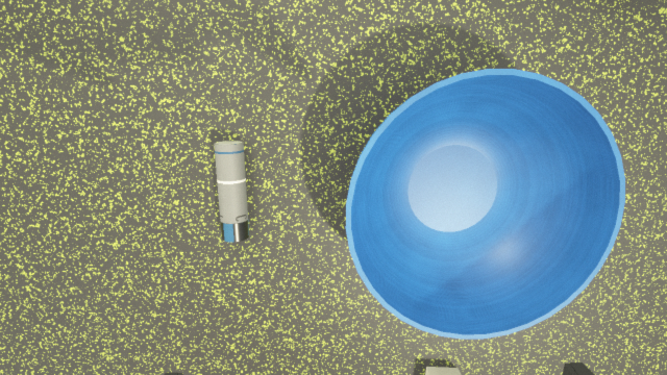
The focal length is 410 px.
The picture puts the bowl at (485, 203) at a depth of 11.2 in.
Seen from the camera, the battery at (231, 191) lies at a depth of 10.2 in.
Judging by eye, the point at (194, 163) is 10.7 in from the camera.
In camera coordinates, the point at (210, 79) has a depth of 10.2 in.
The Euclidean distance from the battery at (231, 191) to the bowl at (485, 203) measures 6.8 in.
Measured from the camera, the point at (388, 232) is 10.8 in away.
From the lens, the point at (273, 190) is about 11.0 in away.
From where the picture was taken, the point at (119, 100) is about 10.2 in away.
